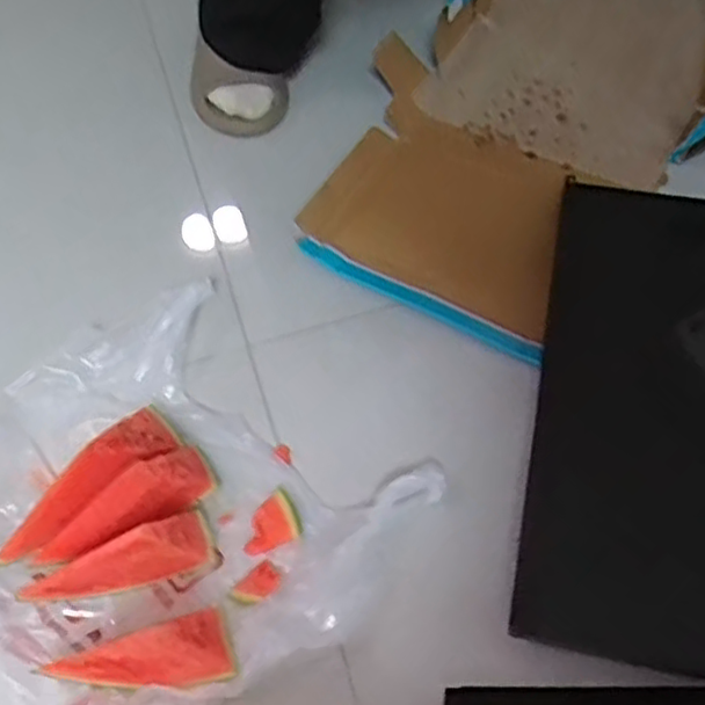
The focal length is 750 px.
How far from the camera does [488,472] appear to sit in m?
0.638

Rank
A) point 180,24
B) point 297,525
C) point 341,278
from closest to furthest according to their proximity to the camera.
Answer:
point 297,525, point 341,278, point 180,24

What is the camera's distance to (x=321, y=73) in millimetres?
932

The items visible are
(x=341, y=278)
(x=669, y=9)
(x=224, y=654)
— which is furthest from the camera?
(x=669, y=9)

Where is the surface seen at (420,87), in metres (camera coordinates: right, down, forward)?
(0.082, -0.321, 0.912)

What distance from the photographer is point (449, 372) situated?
67.3 centimetres

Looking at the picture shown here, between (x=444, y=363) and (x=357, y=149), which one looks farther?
(x=357, y=149)

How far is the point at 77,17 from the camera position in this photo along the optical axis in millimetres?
1117

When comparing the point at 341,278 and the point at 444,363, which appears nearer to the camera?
the point at 444,363

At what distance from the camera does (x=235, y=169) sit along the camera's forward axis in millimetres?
852

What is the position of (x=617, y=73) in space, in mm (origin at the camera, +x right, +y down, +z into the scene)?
(304, -320, 863)

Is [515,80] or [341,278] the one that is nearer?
[341,278]

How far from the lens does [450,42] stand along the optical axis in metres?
0.899

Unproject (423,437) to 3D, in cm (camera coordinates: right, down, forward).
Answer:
(6.2, 7.4, 65.6)

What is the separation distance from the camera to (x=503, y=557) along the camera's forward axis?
1.987 ft

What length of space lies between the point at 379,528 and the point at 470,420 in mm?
133

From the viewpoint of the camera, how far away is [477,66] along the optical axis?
905 millimetres

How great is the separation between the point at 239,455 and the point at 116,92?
1.997 feet

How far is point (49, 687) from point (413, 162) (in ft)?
2.092

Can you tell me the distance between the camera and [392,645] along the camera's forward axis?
55.4cm

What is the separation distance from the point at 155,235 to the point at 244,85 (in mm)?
215

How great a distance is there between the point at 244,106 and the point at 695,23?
1.690ft

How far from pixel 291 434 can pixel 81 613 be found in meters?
0.220
